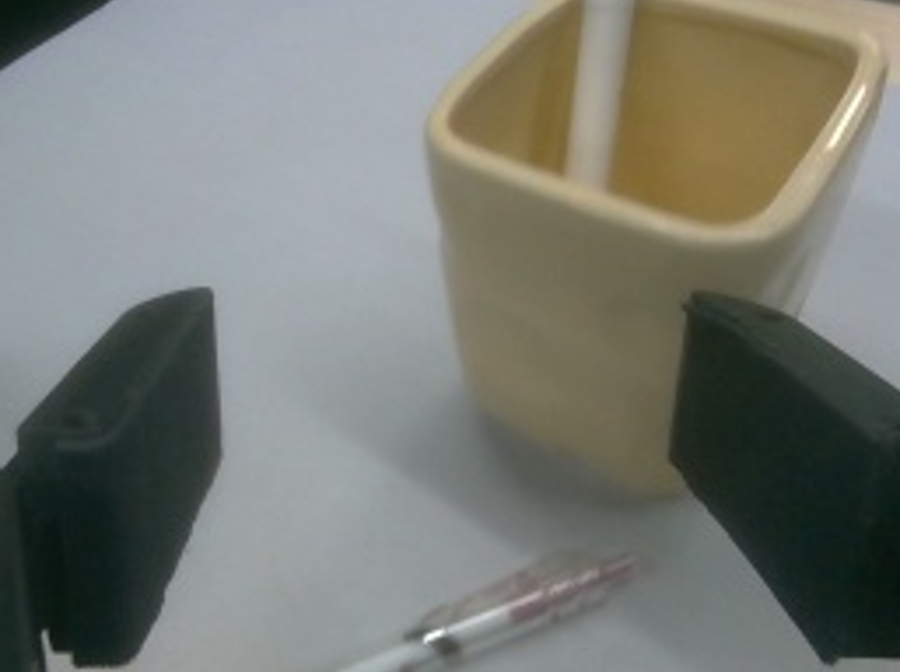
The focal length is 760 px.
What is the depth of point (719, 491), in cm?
9.2
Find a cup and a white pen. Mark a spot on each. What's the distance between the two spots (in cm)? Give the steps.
Cup: pixel (635, 271), depth ≈ 15.1 cm
White pen: pixel (604, 26), depth ≈ 19.0 cm
Gap in the image plane ≈ 6.3 cm
Depth gap = 19.0 − 15.1 = 3.9 cm
Distance = √(gap in the image plane² + depth gap²) = √(6.3² + 3.9²) = 7.4 cm
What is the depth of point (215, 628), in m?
0.22
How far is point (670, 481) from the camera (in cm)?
20.8
